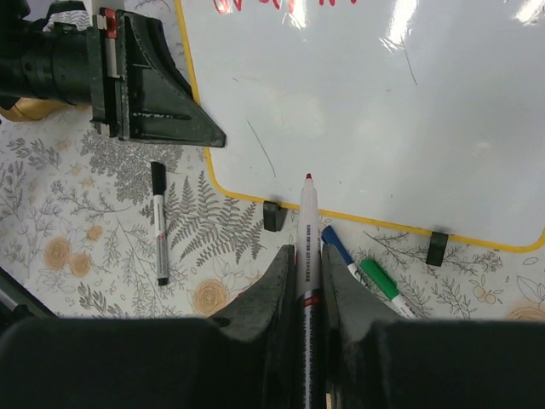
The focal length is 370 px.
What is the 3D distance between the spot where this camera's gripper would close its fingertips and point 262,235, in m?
0.230

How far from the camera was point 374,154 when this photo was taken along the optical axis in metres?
0.276

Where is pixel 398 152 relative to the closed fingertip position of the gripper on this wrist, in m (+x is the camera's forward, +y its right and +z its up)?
(0.117, 0.079, 0.059)

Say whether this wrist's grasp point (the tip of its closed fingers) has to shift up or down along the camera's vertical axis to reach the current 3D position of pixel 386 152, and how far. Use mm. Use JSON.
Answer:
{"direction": "up", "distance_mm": 59}

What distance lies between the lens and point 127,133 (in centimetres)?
32.1

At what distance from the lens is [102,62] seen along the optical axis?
301 mm

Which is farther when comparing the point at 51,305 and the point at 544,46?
the point at 51,305

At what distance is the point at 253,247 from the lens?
0.378m

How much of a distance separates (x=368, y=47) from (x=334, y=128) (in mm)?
63

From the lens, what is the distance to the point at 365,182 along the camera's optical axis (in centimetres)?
29.4

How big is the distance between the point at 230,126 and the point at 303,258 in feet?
0.746

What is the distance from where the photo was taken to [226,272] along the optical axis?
381 mm

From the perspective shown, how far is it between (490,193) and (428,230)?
6.0cm

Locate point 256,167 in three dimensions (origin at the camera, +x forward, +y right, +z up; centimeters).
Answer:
(34.1, -1.3, 3.4)

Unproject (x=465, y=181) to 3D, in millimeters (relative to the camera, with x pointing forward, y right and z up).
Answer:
(252, 139, 17)

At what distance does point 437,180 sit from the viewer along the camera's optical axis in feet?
0.862

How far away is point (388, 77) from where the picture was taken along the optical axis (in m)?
0.245

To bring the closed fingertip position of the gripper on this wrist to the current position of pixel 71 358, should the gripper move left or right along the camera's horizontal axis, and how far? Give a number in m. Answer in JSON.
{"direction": "left", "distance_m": 0.032}

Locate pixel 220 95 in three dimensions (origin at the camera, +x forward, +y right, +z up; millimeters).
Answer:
(318, -43, 92)

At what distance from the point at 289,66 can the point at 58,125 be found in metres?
0.386

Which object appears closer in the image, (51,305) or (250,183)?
(250,183)

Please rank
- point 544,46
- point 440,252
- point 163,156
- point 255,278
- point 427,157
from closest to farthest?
point 544,46
point 427,157
point 440,252
point 255,278
point 163,156

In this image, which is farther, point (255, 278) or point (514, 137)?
point (255, 278)

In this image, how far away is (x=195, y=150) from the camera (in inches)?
17.02

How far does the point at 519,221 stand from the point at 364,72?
0.520 ft

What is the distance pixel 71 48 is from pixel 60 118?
249 millimetres

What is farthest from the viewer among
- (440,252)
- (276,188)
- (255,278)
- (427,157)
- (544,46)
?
(255,278)
